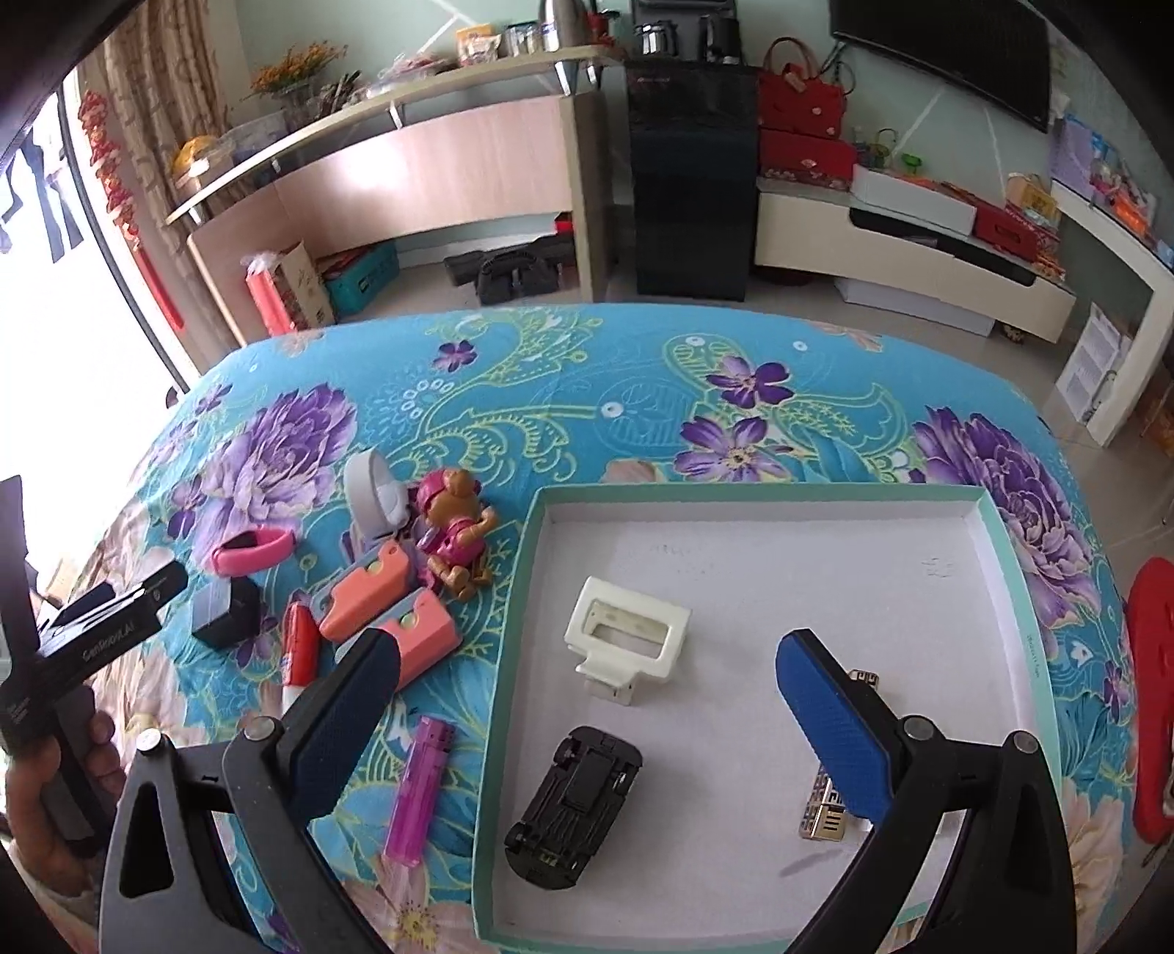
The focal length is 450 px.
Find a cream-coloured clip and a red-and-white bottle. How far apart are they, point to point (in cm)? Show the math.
Cream-coloured clip: at (628, 635), depth ≈ 20.3 cm
Red-and-white bottle: at (299, 650), depth ≈ 21.3 cm
Gap across the image ≈ 18.7 cm
Depth gap = 21.3 - 20.3 = 1.0 cm
Total distance = √(gap across the image² + depth gap²) = √(18.7² + 1.0²) = 18.7 cm
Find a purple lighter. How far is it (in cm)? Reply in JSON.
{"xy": [420, 797], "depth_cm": 17.0}
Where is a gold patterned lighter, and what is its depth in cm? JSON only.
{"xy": [826, 812], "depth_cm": 13.8}
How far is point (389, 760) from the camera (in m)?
0.190
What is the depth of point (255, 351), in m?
0.470
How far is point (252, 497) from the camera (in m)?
0.311
